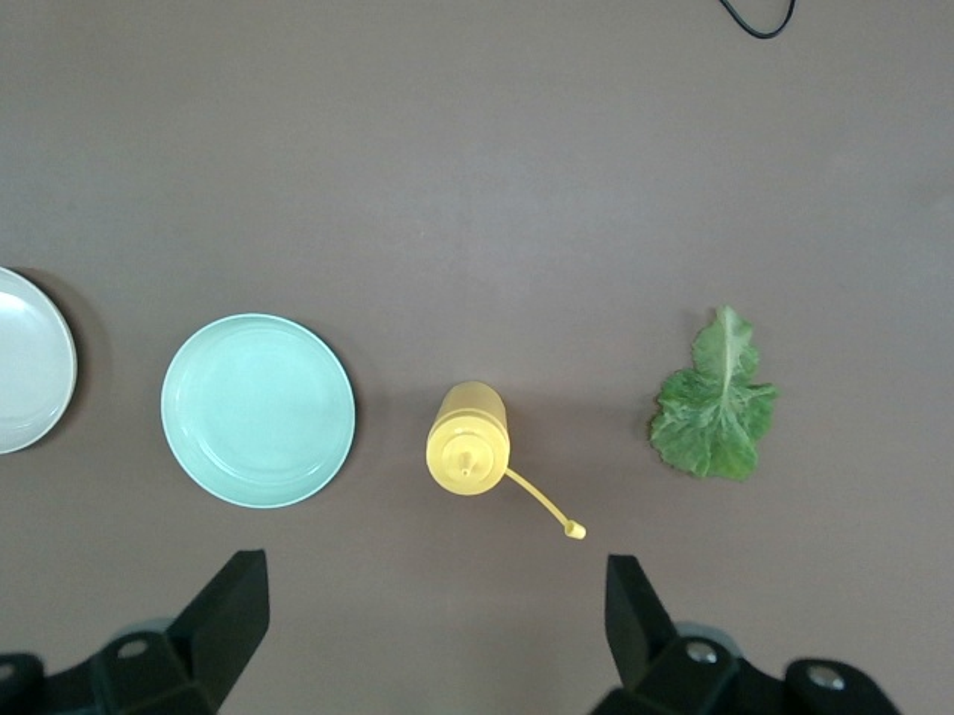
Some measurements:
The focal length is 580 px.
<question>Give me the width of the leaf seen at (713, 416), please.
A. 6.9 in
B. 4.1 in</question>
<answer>B</answer>
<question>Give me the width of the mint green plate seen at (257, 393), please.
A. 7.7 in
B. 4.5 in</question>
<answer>A</answer>
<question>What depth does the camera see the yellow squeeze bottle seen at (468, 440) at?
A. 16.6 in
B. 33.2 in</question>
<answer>A</answer>
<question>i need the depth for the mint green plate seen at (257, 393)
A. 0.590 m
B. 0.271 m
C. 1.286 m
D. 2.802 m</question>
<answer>A</answer>
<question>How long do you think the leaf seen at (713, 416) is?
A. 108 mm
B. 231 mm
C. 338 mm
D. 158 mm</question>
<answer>D</answer>
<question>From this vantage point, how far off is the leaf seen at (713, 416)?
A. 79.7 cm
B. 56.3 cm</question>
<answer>B</answer>
